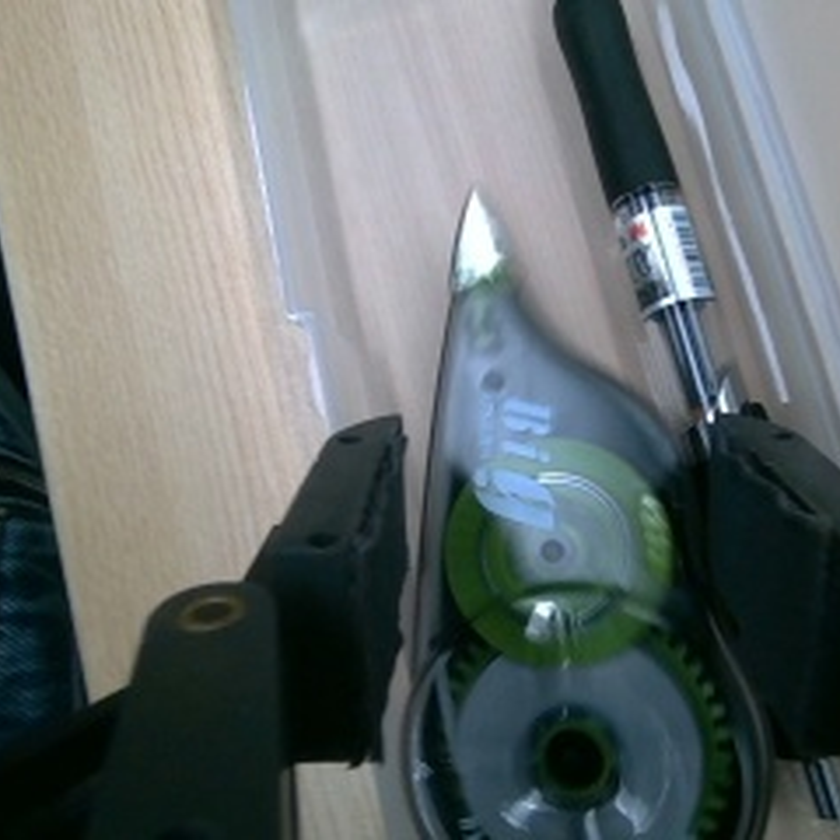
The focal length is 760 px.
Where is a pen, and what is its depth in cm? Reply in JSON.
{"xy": [635, 166], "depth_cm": 12.1}
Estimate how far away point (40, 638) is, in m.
0.170
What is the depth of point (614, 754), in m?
0.087
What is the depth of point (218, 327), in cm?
13.2
